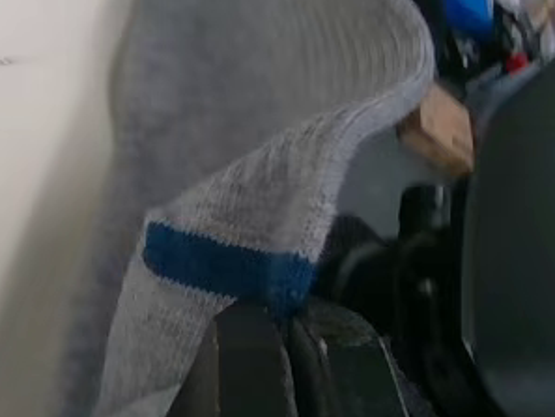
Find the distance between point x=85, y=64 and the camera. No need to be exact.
15 cm
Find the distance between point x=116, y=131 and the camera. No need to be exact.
15 cm
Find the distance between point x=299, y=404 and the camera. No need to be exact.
7 cm
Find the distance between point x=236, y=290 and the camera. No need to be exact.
10 cm
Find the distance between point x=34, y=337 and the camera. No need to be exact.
12 cm
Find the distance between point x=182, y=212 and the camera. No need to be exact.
12 cm
